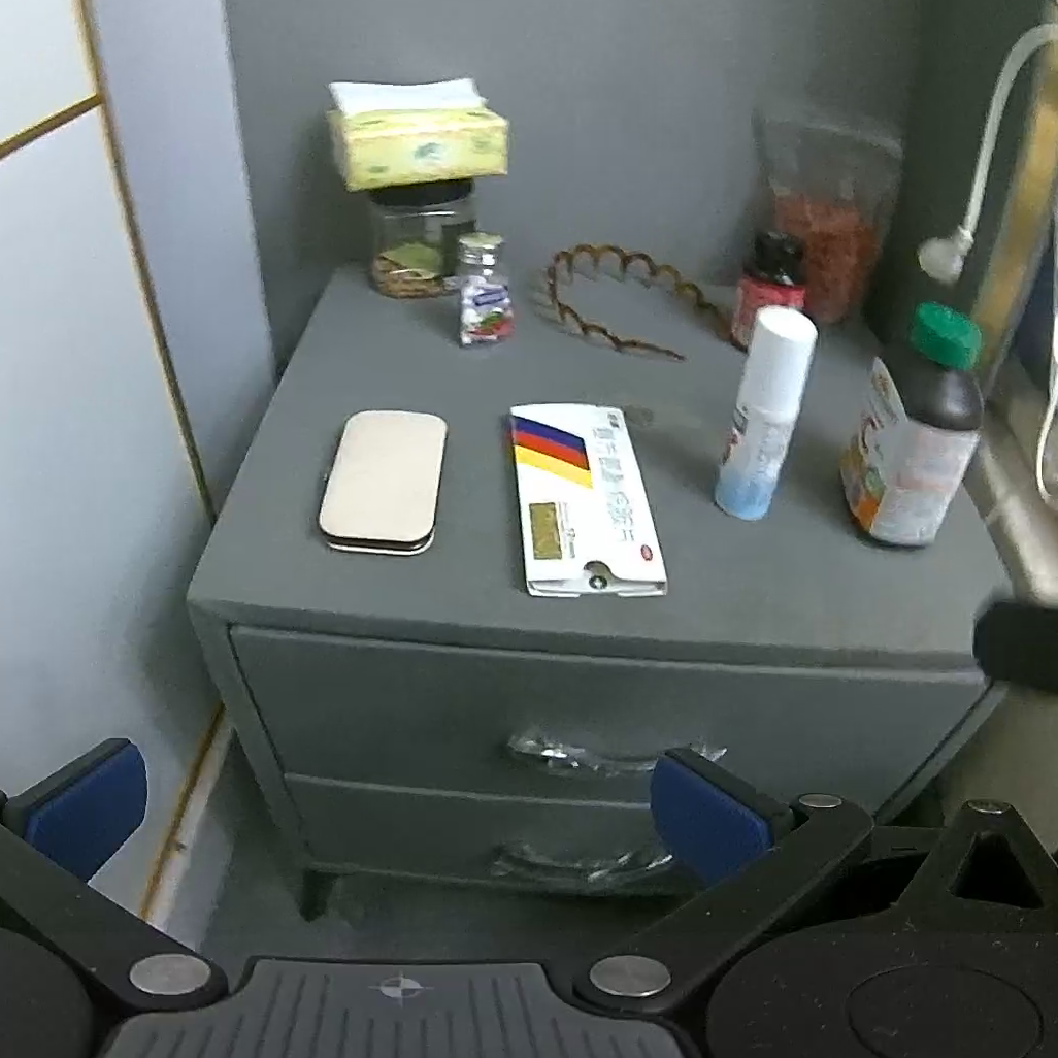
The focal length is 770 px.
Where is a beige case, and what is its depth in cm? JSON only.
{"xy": [388, 462], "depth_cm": 65.5}
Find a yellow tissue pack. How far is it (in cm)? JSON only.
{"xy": [383, 150], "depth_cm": 78.7}
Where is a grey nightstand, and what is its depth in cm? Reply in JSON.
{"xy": [336, 657], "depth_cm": 59.6}
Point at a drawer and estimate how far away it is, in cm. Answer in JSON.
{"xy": [434, 834], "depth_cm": 78.5}
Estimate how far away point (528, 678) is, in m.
0.588
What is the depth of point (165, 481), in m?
0.713
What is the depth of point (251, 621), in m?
0.583
